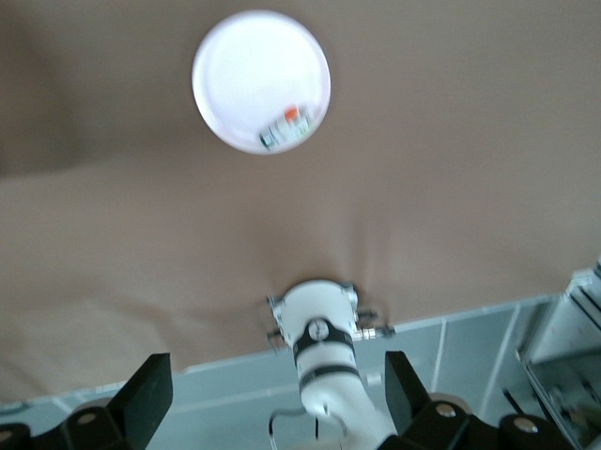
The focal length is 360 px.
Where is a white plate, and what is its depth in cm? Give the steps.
Position in the image: (259, 67)
Endpoints: (192, 82), (330, 82)
Size in pixels = 330 - 192 = 138 px
Physical size ≈ 18.5 cm
Depth = focal length × physical size / size in pixels = 360 × 18.5 / 138 = 48.3 cm
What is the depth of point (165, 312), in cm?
77.8
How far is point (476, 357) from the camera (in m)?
2.584
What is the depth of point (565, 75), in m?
0.549
